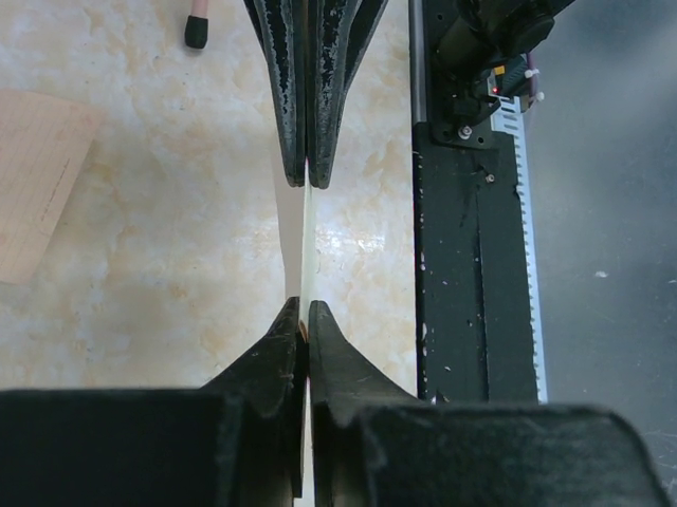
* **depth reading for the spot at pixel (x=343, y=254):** 40.6 centimeters
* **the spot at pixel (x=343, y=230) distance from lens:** 41.1 centimeters
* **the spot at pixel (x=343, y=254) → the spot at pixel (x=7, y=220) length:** 25.5 centimeters
